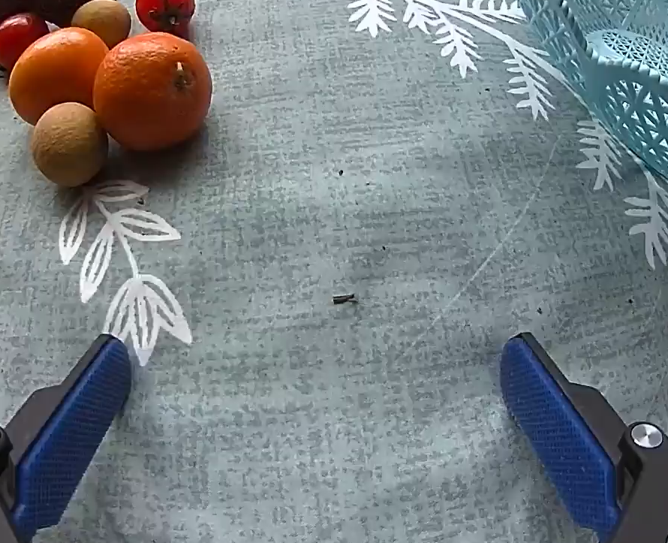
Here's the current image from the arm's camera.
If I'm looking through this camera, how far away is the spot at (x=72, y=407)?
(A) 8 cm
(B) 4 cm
(A) 8 cm
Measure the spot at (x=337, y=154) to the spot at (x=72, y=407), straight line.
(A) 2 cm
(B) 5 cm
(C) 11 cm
(C) 11 cm
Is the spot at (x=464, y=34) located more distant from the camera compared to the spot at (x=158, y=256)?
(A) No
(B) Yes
(B) Yes
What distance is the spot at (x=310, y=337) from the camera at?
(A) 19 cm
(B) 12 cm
(B) 12 cm
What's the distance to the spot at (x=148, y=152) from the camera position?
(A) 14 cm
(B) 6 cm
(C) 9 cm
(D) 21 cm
(A) 14 cm
